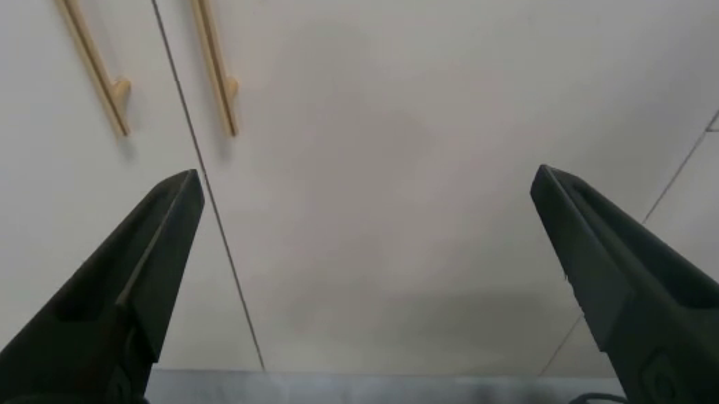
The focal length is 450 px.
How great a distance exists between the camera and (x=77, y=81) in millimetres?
296

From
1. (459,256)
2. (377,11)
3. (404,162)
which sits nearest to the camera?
(377,11)

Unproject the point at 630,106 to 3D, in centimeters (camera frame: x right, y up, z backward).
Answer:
(19.0, 6.7, -32.1)

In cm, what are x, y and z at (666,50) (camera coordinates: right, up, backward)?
(19.5, 9.7, -29.2)

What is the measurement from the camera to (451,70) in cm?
29.8

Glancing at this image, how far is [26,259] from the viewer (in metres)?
0.432

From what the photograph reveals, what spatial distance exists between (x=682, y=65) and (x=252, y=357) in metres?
0.552

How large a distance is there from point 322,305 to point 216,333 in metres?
0.153

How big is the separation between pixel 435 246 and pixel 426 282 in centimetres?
5.8

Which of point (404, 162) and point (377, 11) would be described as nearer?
point (377, 11)

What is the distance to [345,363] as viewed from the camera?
0.610 metres

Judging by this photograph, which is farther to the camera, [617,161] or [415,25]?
[617,161]

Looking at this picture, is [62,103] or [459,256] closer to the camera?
[62,103]

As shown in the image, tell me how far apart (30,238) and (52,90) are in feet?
0.619

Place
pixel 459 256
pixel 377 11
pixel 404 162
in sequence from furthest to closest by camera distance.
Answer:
pixel 459 256
pixel 404 162
pixel 377 11

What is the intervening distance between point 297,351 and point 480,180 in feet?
1.152

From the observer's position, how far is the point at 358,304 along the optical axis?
1.640 ft

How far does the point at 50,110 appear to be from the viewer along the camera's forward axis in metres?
0.310

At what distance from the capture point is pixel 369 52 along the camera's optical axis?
0.942ft

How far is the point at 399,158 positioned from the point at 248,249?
17.7 centimetres

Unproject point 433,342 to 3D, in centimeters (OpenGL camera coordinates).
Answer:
(9.3, -17.8, -56.9)

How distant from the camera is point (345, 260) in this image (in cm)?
44.1

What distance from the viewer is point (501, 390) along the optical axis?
29.66 inches
